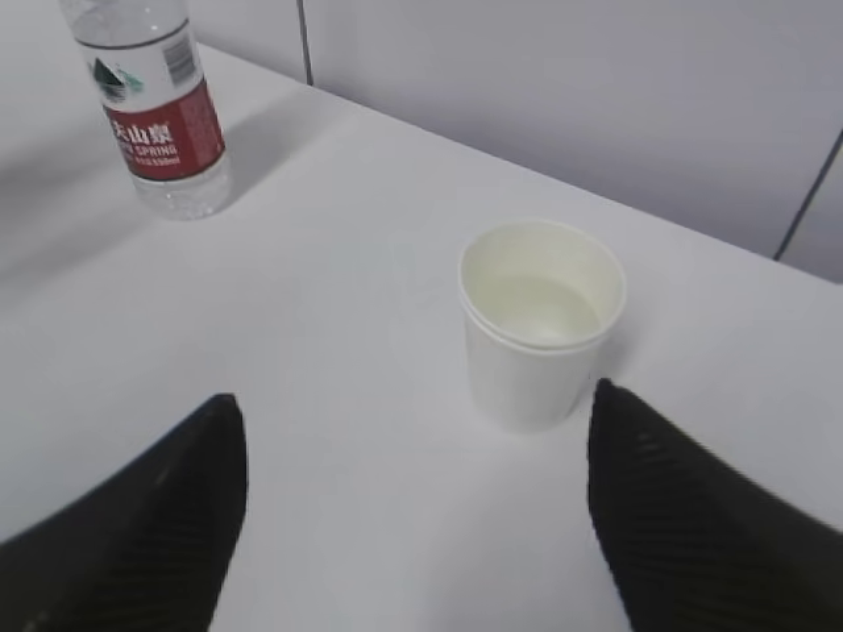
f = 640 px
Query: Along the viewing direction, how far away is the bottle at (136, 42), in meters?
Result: 0.358
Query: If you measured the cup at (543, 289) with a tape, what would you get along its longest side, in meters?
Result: 0.102
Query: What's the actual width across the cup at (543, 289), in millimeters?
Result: 64
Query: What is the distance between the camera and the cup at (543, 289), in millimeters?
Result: 325
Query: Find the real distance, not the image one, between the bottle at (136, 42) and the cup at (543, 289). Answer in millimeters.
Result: 259
